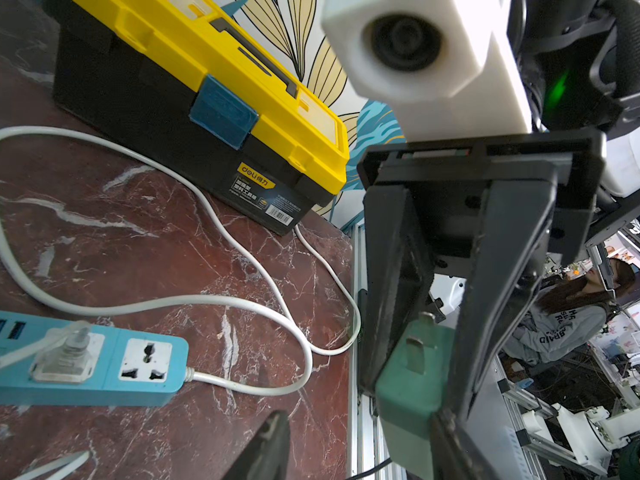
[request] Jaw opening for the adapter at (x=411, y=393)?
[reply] approx. 2.3 cm
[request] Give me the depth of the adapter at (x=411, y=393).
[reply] approx. 10.0 cm
